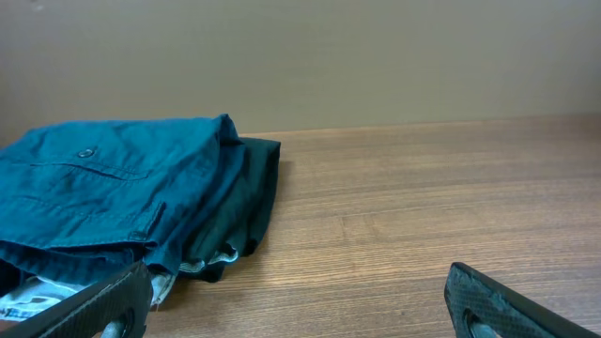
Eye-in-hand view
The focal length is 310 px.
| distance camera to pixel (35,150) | 13 inches |
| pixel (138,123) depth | 15 inches |
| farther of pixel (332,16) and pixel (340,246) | pixel (332,16) |
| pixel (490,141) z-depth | 22 inches |
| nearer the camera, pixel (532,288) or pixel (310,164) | pixel (532,288) |
